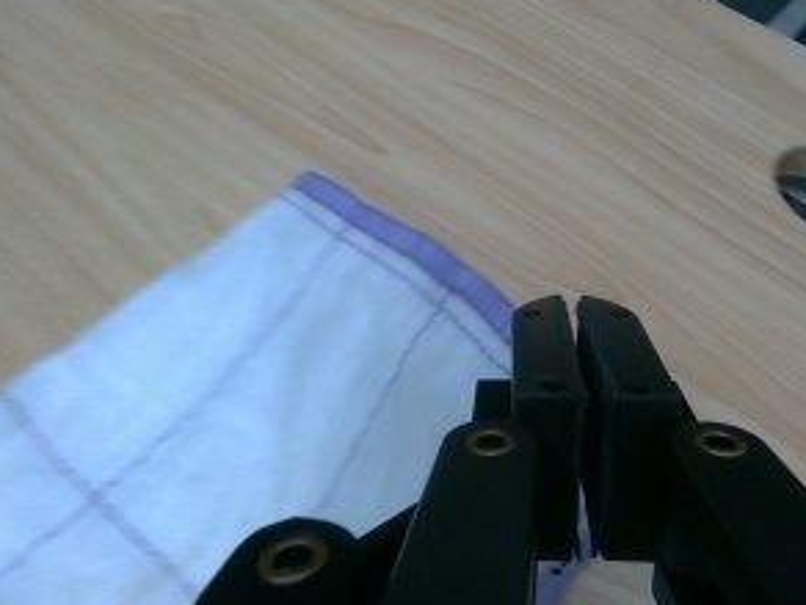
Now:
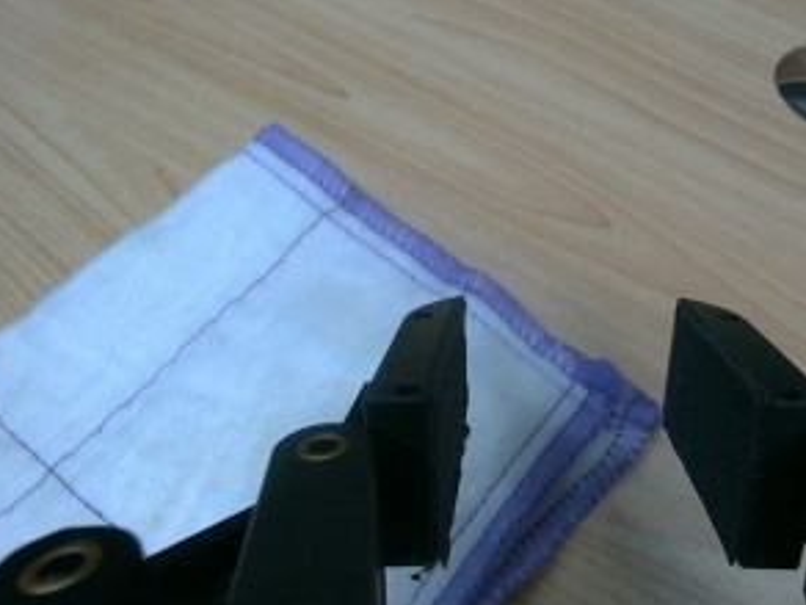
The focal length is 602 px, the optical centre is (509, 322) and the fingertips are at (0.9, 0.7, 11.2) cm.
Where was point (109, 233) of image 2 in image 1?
[153, 266]
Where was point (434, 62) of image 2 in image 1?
[468, 128]
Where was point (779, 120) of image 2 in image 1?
[776, 214]
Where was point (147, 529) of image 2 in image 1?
[186, 559]
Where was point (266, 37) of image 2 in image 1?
[309, 87]
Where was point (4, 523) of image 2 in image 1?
[50, 546]
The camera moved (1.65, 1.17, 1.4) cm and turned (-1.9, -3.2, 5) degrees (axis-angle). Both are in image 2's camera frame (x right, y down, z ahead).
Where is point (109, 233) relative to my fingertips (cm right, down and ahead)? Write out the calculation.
Same point in image 1: (153, 266)
Lens distortion: small
Without the rotation = (153, 266) rotated by (1.9, 3.2, -5) degrees = (192, 277)
Shift in x = 192 − 109 = 83 px
Pixels from centre = 192 − 509 = -317 px
Depth = (focal length × move right − pixels from centre × move ahead) / shift = (602 × 1.65 − (-317) × 1.4) / 83 = (993.3 − (-443.8)) / 83 = 1437.1 / 83 = 17.3 cm
Right of the camera = (x − centre x) × depth / focal length = (109 − 509) × 17.3 / 602 = -11.5 cm
Down from the camera = (y − centre y) × depth / focal length = (233 − 322) × 17.3 / 602 = -2.6 cm
From the fingertips = (right, down, depth) − fingertips = (-11.5, -2.6, 17.3) − (0.9, 0.7, 11.2) = (-12.4, -3.3, 6.1) cm
If I closed now, would that point be between the fingertips? no
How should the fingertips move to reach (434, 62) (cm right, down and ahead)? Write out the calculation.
Same point in image 1: (468, 128)
Lens distortion: small
Without the rotation = (468, 128) rotated by (1.9, 3.2, -5) degrees = (484, 109)
Shift in x = 484 − 434 = 50 px
Pixels from centre = 484 − 509 = -25 px
Depth = (focal length × move right − pixels from centre × move ahead) / shift = (602 × 1.65 − (-25) × 1.4) / 50 = (993.3 − (-35)) / 50 = 1028.3 / 50 = 20.6 cm
Right of the camera = (x − centre x) × depth / focal length = (434 − 509) × 20.6 / 602 = -2.6 cm
Down from the camera = (y − centre y) × depth / focal length = (62 − 322) × 20.6 / 602 = -8.9 cm
From the fingertips = (right, down, depth) − fingertips = (-2.6, -8.9, 20.6) − (0.9, 0.7, 11.2) = (-3.5, -9.6, 9.4) cm
If I closed now, would that point be between the fingertips? no
